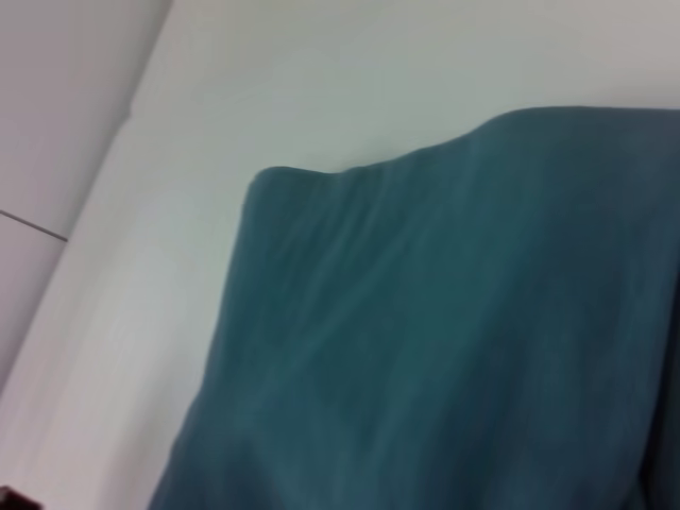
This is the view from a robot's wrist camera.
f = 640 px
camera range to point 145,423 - 44.1 cm
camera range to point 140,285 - 54.1 cm
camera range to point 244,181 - 47.9 cm
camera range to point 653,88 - 25.3 cm
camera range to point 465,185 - 29.9 cm
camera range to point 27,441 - 58.1 cm
